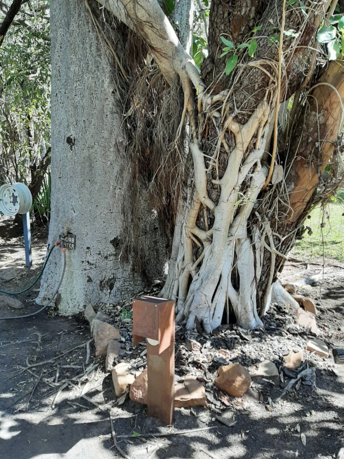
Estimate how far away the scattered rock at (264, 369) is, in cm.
268.2
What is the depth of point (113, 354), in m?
2.797
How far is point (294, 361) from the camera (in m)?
2.723
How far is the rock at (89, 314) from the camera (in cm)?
348.5
